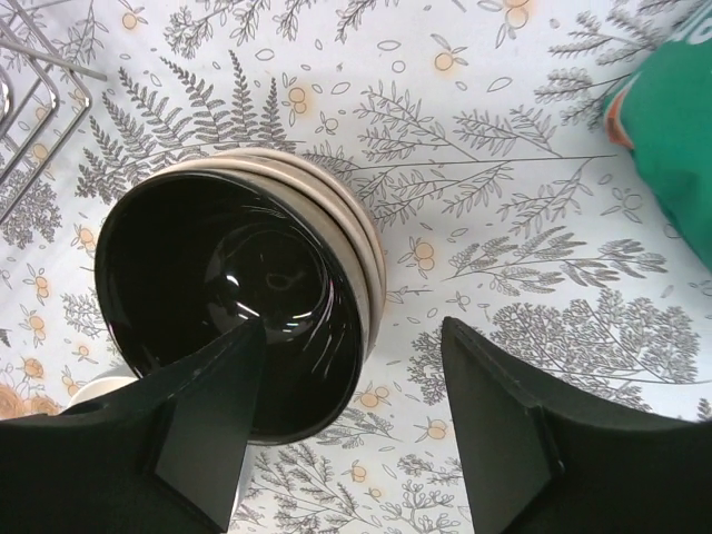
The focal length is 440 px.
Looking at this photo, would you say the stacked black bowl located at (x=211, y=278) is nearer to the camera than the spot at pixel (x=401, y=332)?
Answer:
yes
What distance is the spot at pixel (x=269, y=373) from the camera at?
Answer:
Relative to the camera, the spot at pixel (x=269, y=373) sits at a depth of 20.8 centimeters.
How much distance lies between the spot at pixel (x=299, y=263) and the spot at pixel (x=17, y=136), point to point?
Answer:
The real-world distance between the spot at pixel (x=299, y=263) and the spot at pixel (x=17, y=136) is approximately 21.9 centimeters.
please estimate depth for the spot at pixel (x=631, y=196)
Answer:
From the viewpoint of this photo, the spot at pixel (x=631, y=196) is 21.3 centimeters away.
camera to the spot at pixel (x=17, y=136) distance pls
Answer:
The camera sees the spot at pixel (x=17, y=136) at a depth of 28.3 centimeters.
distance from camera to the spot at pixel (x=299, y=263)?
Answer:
The spot at pixel (x=299, y=263) lies at roughly 22.5 centimeters from the camera.
